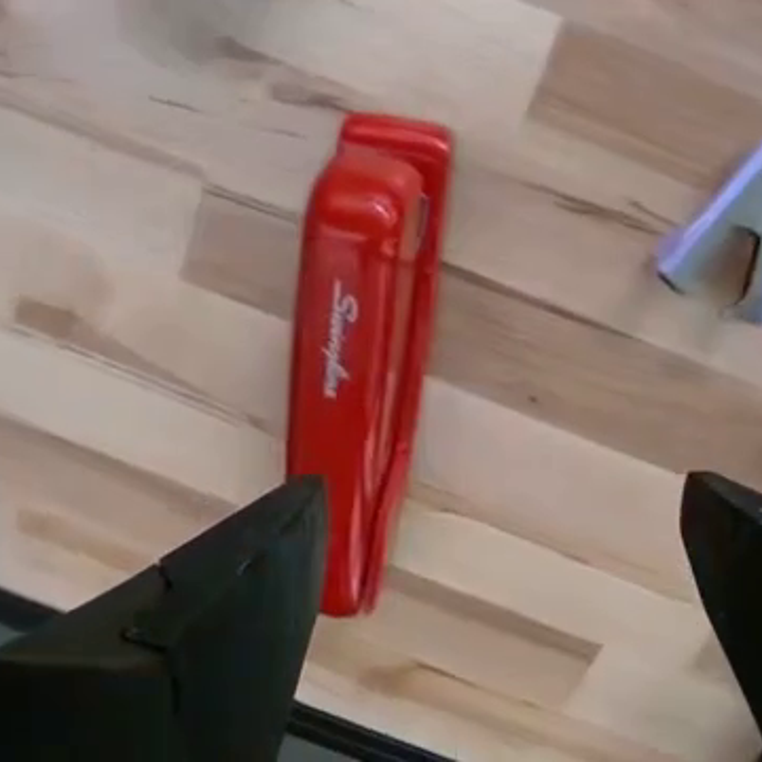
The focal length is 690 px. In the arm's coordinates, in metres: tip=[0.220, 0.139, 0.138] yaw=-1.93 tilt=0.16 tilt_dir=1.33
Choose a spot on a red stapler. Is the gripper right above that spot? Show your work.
Red stapler: at (379, 197)
Where the gripper would land: (548, 283)
Offset right in the image ≈ -0.047 m
Offset up in the image ≈ 0.035 m
Image right, in the arm's axes = (cos(yaw), sin(yaw)) = (cos(-1.93), sin(-1.93)) = (-0.352, -0.936)
Image up, in the arm's axes = (-sin(yaw), cos(yaw)) = (0.936, -0.352)
Move = offset right × image right + offset up × image up = -0.047 × (-0.352, -0.936) + 0.035 × (0.936, -0.352) = (0.049, 0.032) m
Goal = tip + move = (0.220, 0.139) + (0.049, 0.032) = (0.269, 0.171) m
Distance to move = √(0.049² + 0.032²) = 0.059 m
Lined up (within 0.02 m)? 0.059 ≥ 0.02, so no
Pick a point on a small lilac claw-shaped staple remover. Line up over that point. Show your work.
Small lilac claw-shaped staple remover: at (760, 204)
Where the gripper would land: (548, 283)
Offset right in the image ≈ 0.068 m
Offset up in the image ≈ 0.030 m
Image right, in the arm's axes = (cos(yaw), sin(yaw)) = (cos(-1.93), sin(-1.93)) = (-0.352, -0.936)
Image up, in the arm's axes = (-sin(yaw), cos(yaw)) = (0.936, -0.352)
Move = offset right × image right + offset up × image up = 0.068 × (-0.352, -0.936) + 0.030 × (0.936, -0.352) = (0.004, -0.074) m
Goal = tip + move = (0.220, 0.139) + (0.004, -0.074) = (0.224, 0.065) m
Distance to move = √(0.004² + (-0.074)²) = 0.074 m
Already lined up (within 0.02 m)? 0.074 ≥ 0.02, so no
